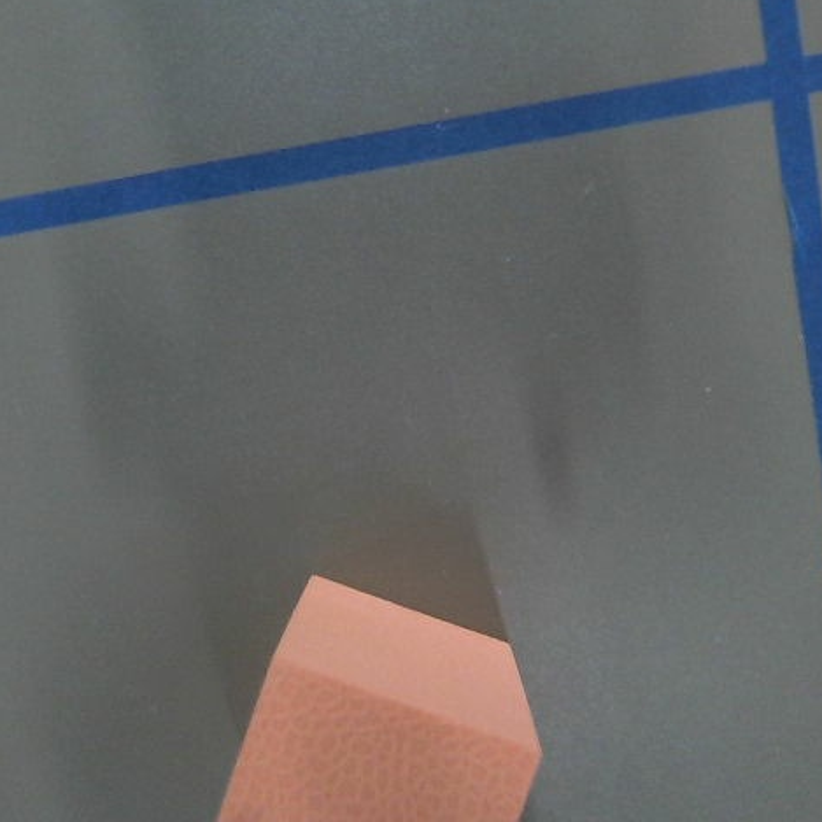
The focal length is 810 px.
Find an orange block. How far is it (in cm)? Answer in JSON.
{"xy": [391, 717], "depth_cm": 16.7}
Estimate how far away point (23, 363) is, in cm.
23.5
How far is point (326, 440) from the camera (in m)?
0.234
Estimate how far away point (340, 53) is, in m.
0.225
